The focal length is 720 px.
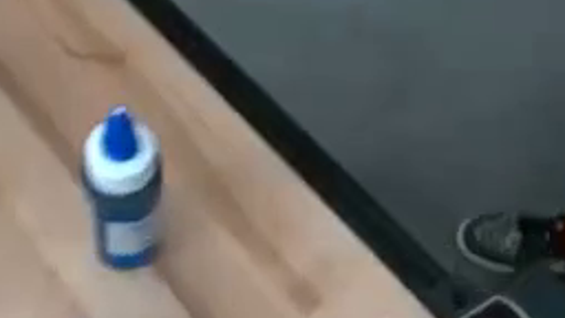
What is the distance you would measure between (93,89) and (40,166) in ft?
0.187

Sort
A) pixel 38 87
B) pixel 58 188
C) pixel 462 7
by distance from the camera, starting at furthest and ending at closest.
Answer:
pixel 462 7 > pixel 38 87 > pixel 58 188

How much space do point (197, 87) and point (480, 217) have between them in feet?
3.601

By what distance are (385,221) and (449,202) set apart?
42.45 inches

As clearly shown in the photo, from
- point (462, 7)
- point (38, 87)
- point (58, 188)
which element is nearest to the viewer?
point (58, 188)

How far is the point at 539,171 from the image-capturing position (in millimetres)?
1502

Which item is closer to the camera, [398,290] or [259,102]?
[398,290]

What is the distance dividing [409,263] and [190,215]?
113 millimetres

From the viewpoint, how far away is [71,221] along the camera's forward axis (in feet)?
1.176

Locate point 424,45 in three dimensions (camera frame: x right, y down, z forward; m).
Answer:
(0.283, -0.231, 1.616)

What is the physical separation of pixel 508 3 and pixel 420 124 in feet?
1.281

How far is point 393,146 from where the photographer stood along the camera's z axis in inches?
58.20

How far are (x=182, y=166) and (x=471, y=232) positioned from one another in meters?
1.067

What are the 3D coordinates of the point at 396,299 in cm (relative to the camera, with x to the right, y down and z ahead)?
(5.4, 7.0, 36.7)

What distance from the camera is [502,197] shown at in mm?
1459

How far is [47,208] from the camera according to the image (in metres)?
0.360

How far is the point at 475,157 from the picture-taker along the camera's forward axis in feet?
4.901

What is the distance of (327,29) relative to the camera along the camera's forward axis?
159.8cm

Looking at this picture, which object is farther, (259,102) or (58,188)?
(259,102)

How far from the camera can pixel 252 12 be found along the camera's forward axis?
5.226 feet

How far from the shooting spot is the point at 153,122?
1.298ft

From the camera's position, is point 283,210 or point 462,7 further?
point 462,7

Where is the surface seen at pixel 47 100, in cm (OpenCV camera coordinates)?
(-13.3, -3.4, 39.2)
